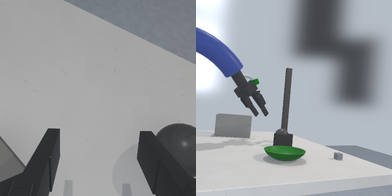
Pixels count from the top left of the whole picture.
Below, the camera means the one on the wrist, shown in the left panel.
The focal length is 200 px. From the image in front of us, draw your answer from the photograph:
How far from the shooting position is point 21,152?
20.6cm

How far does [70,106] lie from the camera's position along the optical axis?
243mm

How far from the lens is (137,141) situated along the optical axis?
238mm

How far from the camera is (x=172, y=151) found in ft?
0.626

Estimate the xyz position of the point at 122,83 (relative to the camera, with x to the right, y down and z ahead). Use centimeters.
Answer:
(3.4, -2.0, 27.4)

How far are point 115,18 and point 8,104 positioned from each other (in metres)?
1.622

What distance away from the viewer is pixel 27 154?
207 mm

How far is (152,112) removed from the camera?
0.261m

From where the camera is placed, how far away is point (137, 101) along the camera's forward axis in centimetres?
26.5

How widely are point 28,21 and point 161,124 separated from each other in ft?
0.789

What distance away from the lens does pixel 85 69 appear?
0.893 feet

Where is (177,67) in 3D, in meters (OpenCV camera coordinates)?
(0.120, -0.046, 0.306)

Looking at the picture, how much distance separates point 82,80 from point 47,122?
7.5 cm
